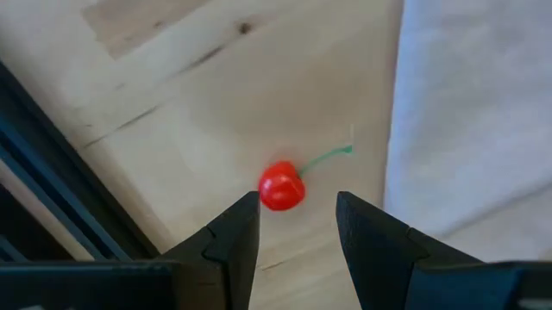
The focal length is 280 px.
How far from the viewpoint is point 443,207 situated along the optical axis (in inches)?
5.98

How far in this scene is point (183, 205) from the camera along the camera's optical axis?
16.7cm

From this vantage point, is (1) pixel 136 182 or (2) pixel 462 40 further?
(1) pixel 136 182

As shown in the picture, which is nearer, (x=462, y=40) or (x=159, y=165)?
(x=462, y=40)

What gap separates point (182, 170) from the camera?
15.9 cm

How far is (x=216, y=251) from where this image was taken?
61mm

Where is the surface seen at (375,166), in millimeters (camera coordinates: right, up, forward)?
(55, -4, 157)

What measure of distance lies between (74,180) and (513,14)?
0.746ft

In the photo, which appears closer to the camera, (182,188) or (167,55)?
(167,55)

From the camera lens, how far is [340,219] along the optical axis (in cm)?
10.1

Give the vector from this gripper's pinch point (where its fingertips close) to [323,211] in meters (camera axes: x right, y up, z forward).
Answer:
(0.017, -0.013, 0.059)

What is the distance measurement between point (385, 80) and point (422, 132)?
33 millimetres

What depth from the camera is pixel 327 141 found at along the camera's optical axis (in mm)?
153

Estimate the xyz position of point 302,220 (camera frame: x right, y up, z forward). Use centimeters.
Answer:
(1.5, -3.8, 17.0)

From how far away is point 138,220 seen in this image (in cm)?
17.1

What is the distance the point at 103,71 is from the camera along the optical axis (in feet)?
0.462

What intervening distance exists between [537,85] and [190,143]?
7.01 inches

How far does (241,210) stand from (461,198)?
0.415 ft

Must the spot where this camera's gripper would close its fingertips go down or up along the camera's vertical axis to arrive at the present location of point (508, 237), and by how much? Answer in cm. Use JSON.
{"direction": "down", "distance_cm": 2.9}

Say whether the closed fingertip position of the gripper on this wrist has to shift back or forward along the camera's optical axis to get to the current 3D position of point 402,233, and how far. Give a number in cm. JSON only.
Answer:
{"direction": "back", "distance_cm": 3.9}

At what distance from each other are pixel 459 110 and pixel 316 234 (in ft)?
0.341

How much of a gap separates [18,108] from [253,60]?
0.400ft

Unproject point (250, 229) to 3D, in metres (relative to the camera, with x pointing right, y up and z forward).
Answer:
(-0.008, -0.021, 0.082)

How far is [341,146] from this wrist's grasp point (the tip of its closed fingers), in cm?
5.7

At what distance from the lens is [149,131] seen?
152 mm
